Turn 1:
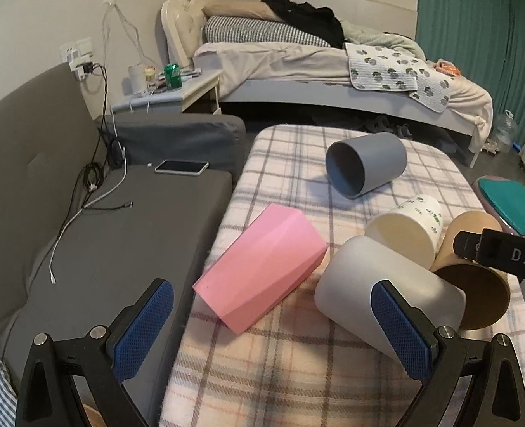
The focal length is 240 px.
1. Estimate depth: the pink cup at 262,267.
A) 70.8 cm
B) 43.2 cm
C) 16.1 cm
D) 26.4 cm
C)
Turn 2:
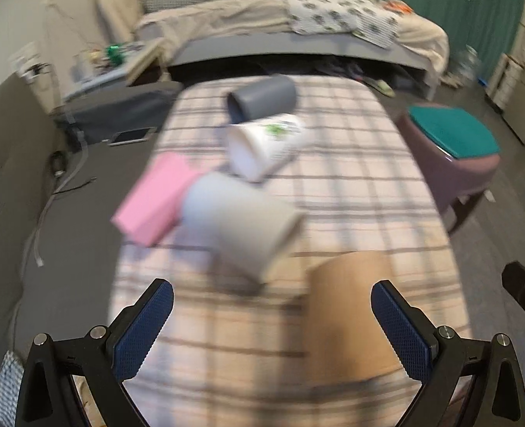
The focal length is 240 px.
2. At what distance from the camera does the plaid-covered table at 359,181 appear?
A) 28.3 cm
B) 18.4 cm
A)
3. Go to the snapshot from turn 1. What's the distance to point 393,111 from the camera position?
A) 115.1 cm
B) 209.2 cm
A)
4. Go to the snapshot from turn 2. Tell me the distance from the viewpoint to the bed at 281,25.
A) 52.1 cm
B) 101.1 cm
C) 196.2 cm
B)
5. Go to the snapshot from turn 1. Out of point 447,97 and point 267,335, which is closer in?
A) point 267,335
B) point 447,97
A)
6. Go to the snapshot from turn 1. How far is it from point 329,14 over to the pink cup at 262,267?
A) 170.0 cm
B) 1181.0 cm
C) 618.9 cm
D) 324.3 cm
A)
